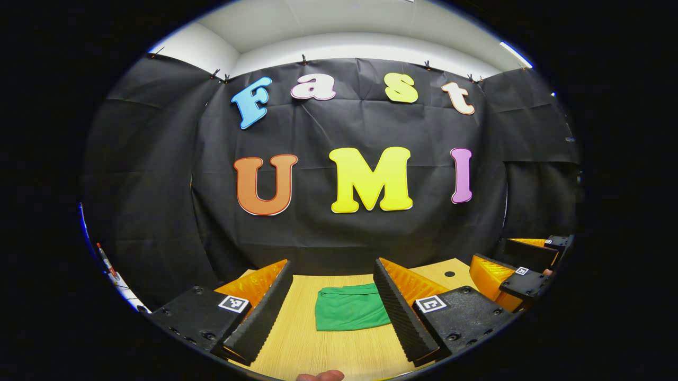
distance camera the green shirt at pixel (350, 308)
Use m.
Roughly 0.427 m.
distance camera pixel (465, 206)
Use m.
Roughly 0.641 m.
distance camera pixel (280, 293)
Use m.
Roughly 0.102 m.
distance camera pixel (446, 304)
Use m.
Roughly 0.053 m.
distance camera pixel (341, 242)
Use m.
Roughly 0.664 m.
